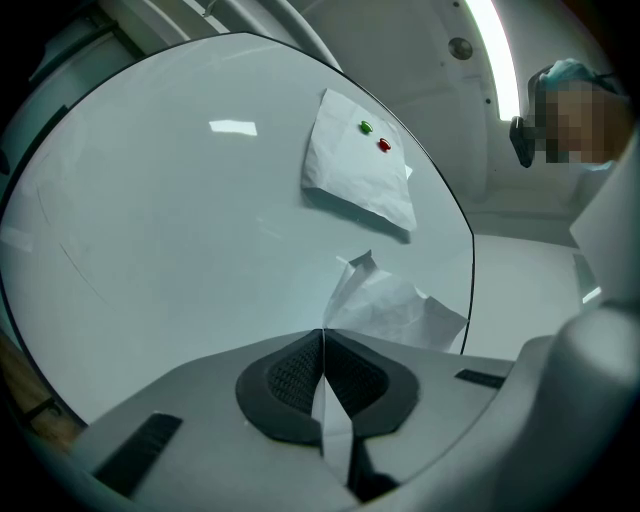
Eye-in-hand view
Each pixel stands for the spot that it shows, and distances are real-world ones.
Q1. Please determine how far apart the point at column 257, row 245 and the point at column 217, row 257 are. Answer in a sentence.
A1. Between the point at column 257, row 245 and the point at column 217, row 257, the distance is 1.5 in.

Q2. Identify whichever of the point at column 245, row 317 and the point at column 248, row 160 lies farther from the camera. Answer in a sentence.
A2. Of the pair the point at column 245, row 317 and the point at column 248, row 160, the one farther out is the point at column 248, row 160.

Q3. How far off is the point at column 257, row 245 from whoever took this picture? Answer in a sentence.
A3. Measured from the camera, the point at column 257, row 245 is 5.2 in away.

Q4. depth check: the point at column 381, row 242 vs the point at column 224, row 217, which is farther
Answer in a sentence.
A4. Of the two, the point at column 381, row 242 and the point at column 224, row 217, the farther is the point at column 381, row 242.

